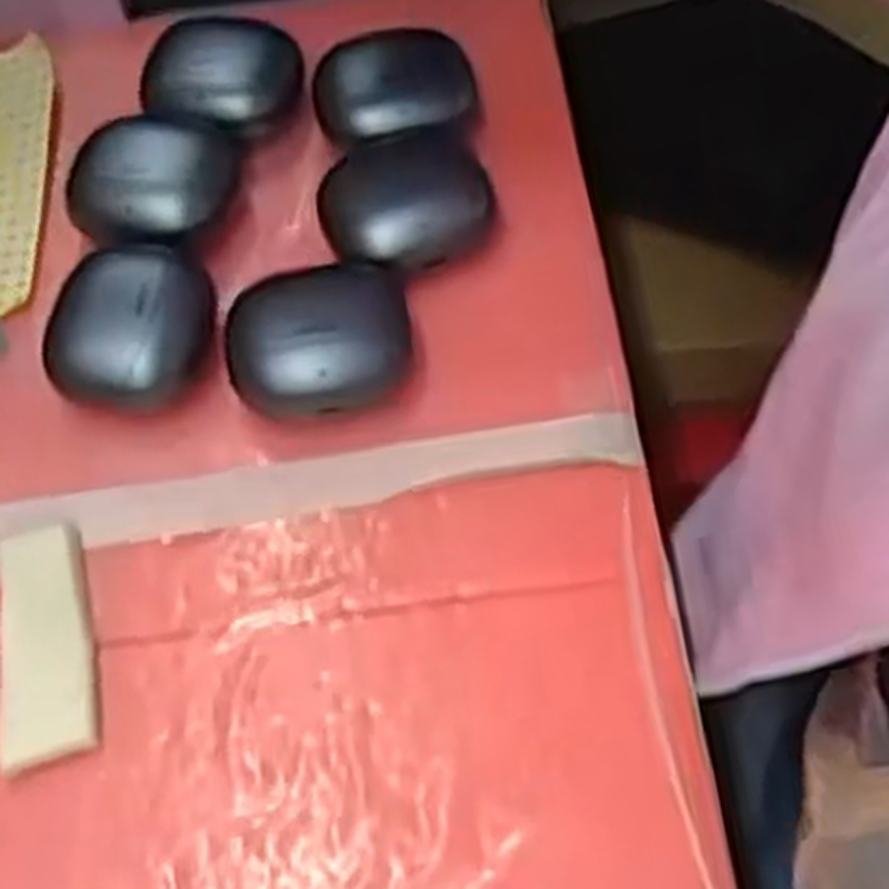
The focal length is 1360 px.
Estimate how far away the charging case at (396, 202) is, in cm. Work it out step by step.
Edges: (317, 202), (497, 202)
True size ≈ 6.1 cm
Size in pixels = 497 - 317 = 180 px
Distance from the camera = focal length × true size / size in pixels = 1360 × 6.1 / 180 = 46.1 cm
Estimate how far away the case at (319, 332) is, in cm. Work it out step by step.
Edges: (223, 344), (414, 344)
True size ≈ 6.0 cm
Size in pixels = 414 - 223 = 191 px
Distance from the camera = focal length × true size / size in pixels = 1360 × 6.0 / 191 = 42.7 cm
